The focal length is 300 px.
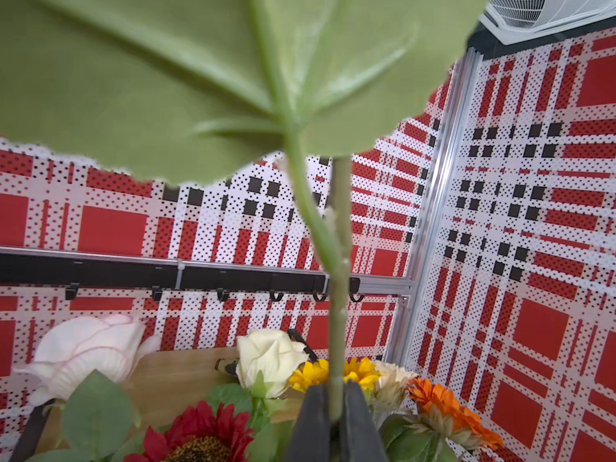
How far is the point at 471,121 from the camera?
0.61 meters

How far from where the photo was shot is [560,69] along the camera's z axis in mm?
481

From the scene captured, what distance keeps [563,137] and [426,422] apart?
0.48m

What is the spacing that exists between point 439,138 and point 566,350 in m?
0.43

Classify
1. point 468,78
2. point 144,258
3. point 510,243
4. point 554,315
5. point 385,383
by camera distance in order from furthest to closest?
point 468,78 > point 510,243 > point 554,315 > point 144,258 > point 385,383

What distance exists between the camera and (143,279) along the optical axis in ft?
1.31

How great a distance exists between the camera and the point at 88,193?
1.264 feet

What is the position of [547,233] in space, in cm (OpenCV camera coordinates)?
(39.8, 0.4, 46.9)

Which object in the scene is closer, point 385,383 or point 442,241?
point 385,383

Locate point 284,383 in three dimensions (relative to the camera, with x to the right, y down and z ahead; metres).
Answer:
(-0.021, 0.135, 0.290)

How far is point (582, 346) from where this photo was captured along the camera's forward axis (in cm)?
41.3

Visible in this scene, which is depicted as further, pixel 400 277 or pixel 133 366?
pixel 400 277

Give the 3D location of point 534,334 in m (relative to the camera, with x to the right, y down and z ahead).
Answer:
(0.374, 0.159, 0.468)

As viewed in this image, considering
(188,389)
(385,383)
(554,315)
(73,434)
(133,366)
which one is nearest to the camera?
(73,434)

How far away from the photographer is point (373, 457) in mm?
64

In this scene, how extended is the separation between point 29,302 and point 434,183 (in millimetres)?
688

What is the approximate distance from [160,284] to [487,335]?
55.0cm

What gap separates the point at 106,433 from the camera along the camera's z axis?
0.745 ft

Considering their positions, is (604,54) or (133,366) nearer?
(133,366)

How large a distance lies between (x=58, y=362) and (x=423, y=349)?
62.5 cm

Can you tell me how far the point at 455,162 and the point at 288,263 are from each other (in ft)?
1.38

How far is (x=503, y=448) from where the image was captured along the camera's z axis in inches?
19.21

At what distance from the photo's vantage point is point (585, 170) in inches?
17.10
